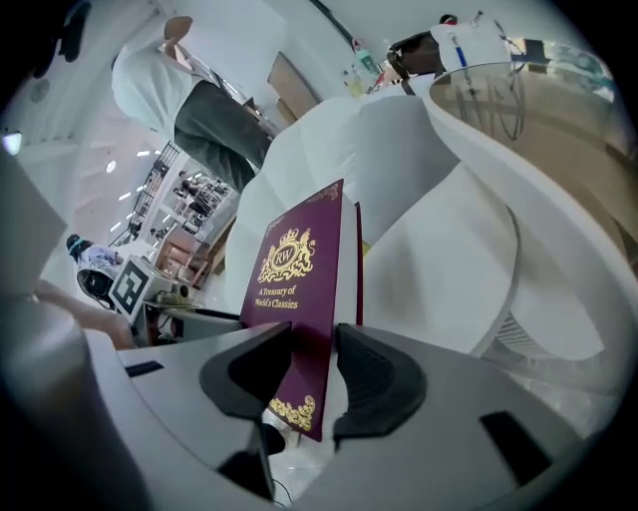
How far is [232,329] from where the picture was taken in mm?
136

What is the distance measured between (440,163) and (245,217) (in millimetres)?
602

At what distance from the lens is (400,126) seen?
217 mm

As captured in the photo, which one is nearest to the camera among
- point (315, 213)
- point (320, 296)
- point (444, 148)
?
point (320, 296)

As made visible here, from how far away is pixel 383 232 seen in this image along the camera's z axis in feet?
1.012

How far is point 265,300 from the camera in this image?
130 mm

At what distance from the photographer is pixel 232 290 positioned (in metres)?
0.486

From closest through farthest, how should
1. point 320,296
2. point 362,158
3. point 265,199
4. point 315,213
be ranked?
point 320,296, point 315,213, point 362,158, point 265,199

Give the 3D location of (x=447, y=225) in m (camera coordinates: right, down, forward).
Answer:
(0.164, -0.033, 0.159)

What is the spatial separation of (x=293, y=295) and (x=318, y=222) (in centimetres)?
6.6

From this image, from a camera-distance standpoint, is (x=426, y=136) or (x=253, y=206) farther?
(x=253, y=206)

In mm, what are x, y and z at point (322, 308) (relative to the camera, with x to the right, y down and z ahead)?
(2, 41, 102)

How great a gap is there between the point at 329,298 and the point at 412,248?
16.4 centimetres

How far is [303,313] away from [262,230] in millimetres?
479

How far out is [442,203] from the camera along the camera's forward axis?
171mm

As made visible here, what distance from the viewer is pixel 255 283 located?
147 mm

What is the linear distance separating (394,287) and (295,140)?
50.8cm

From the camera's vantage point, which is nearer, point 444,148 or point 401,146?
point 444,148

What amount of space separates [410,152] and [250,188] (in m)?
0.558

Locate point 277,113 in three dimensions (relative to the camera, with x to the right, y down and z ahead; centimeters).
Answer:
(-46.7, -153.4, 130.1)

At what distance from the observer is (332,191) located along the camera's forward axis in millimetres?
137

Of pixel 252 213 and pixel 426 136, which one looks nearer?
pixel 426 136

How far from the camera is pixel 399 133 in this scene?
22.4cm
